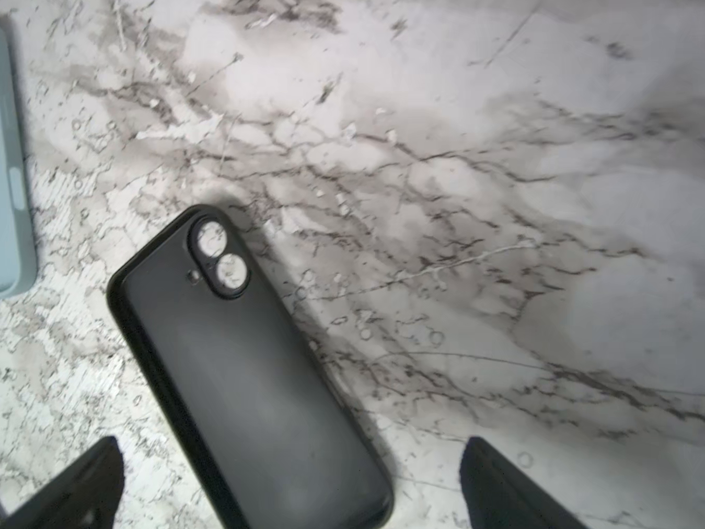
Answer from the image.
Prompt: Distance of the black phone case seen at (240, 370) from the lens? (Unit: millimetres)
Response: 158 mm

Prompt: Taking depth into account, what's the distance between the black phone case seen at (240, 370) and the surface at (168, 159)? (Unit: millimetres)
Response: 105 mm

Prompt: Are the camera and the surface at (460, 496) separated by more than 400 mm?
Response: no

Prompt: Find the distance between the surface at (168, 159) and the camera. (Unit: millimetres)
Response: 165 mm

